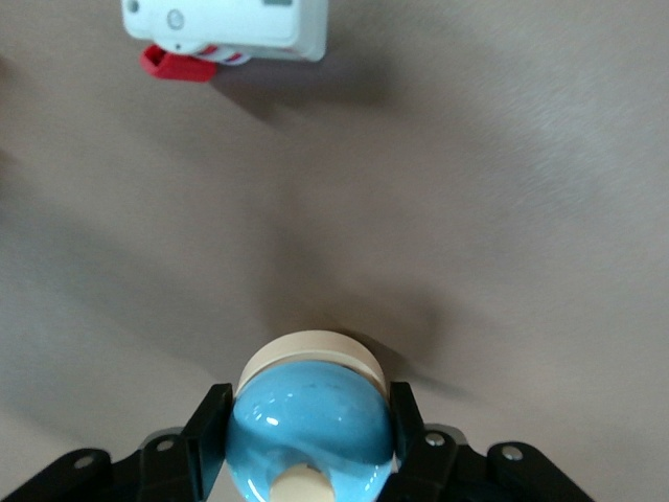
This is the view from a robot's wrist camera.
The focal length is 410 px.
> how far between the bell at (312, 417) and the spot at (509, 95)
In centimeters, please.
11.3
> What is the depth value of the bell at (312, 417)? In centimeters, please.
12.1
> the spot at (329, 233) further than 30cm from cam
No.
> Find the depth of the spot at (386, 106). In centimeters, please.
12.6
> Does the spot at (509, 95) fall at a range of less than 30cm from the camera?
Yes.
